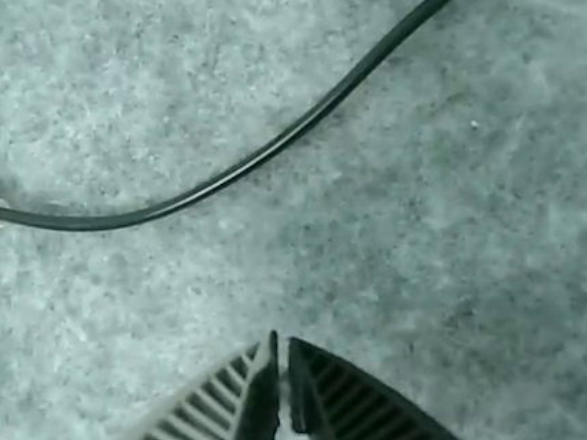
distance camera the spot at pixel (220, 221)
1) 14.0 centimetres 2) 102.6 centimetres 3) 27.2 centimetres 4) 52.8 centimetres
1) 14.0 centimetres
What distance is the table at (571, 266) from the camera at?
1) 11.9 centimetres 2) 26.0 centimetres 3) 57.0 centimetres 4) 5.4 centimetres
1) 11.9 centimetres
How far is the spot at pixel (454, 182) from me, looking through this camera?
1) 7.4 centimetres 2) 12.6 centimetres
2) 12.6 centimetres
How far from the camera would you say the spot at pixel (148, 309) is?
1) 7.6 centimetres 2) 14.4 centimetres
2) 14.4 centimetres
